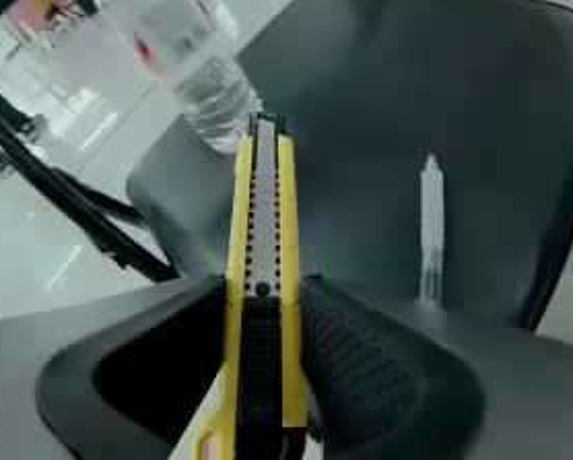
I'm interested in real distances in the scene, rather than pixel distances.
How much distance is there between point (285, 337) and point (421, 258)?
0.380 feet

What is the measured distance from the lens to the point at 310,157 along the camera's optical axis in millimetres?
255

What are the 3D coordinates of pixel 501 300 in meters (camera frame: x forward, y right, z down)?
(0.169, 0.122, 0.047)

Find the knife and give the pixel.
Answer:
[262,287]

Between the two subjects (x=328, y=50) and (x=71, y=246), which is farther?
(x=71, y=246)

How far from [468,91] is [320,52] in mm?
164

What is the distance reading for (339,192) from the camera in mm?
234

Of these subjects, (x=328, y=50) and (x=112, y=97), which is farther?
(x=112, y=97)

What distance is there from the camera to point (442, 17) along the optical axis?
0.246 m

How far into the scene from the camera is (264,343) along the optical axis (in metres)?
0.117

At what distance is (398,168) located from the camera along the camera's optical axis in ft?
0.724

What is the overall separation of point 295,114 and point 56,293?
1.253 meters

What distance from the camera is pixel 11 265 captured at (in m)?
1.266

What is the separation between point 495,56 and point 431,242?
0.580 ft

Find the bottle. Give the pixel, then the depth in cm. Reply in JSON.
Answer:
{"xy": [161, 29], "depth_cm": 16.2}

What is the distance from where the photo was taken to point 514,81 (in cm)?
19.8

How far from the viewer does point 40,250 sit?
1.215m

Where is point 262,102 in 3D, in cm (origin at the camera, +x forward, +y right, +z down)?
(30.6, -2.5, -13.2)
